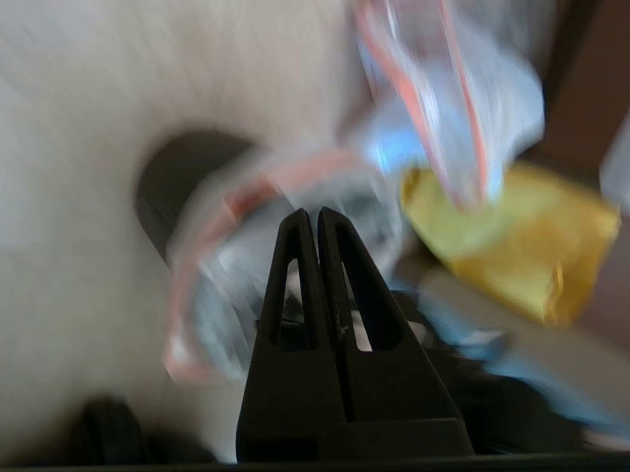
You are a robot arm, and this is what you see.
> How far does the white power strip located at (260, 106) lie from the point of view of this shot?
The camera can't see the white power strip from here.
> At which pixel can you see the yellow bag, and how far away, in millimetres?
(515, 262), 778 millimetres
